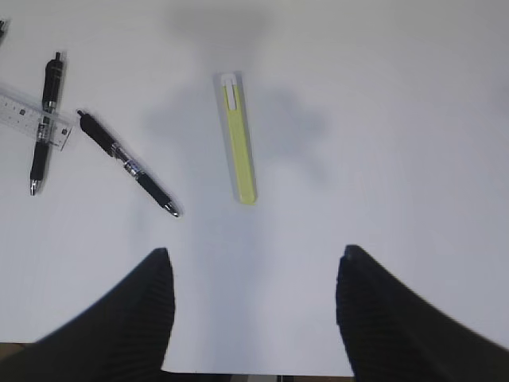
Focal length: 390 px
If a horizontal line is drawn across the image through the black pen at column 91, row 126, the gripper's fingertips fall below it.
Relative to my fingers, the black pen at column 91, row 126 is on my left.
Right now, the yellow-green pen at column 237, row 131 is 10 inches from the gripper tips.
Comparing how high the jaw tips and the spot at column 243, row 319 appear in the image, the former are higher.
